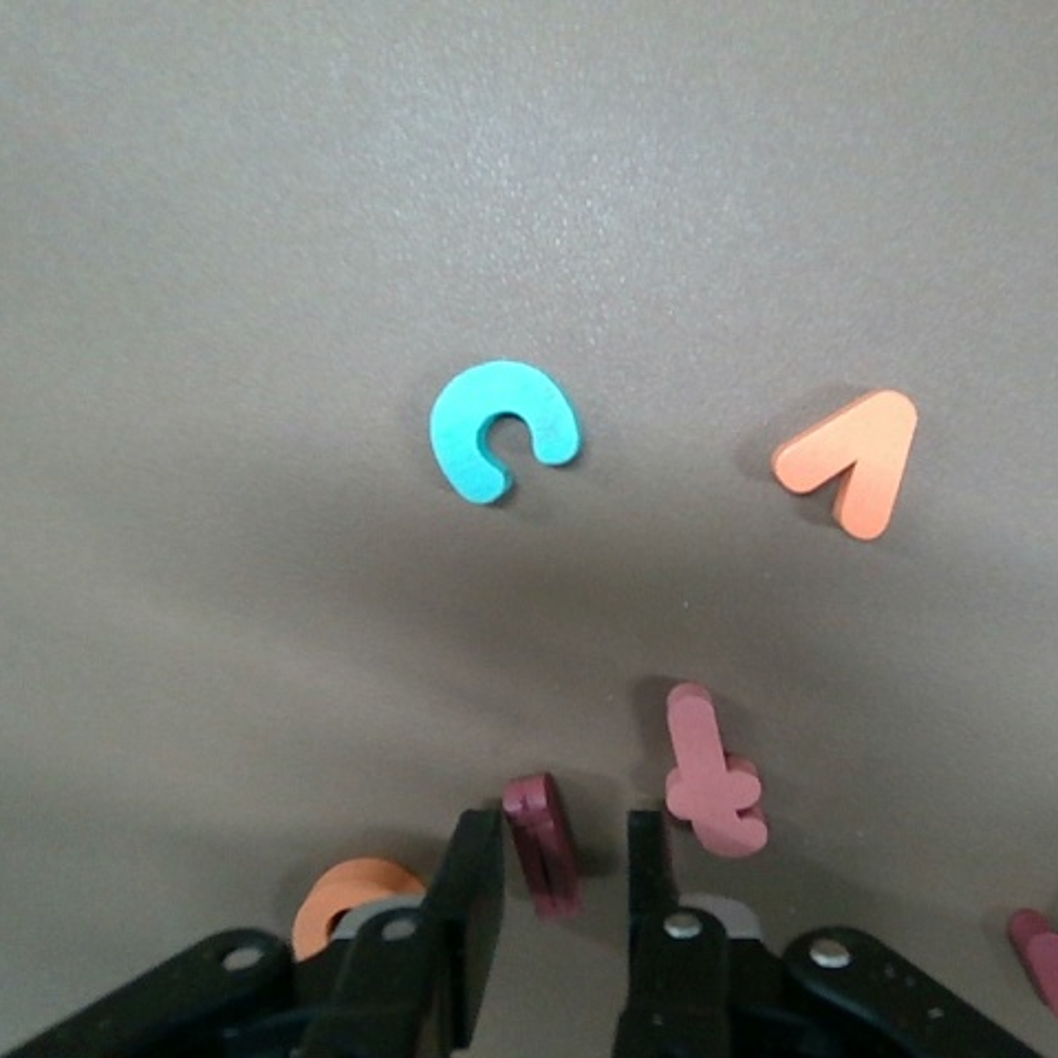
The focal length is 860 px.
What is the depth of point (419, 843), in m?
0.17
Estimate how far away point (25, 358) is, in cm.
14.8
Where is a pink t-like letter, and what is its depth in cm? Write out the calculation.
Location: (713, 772)
Edges: (697, 686), (723, 856)
Span in the image = √((723 - 697)² + (856 - 686)²) = 172 px
Actual span ≈ 3.3 cm
Depth = focal length · actual span / span in the image = 860 · 3.3 / 172 = 16.5 cm
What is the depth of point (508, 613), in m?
0.16
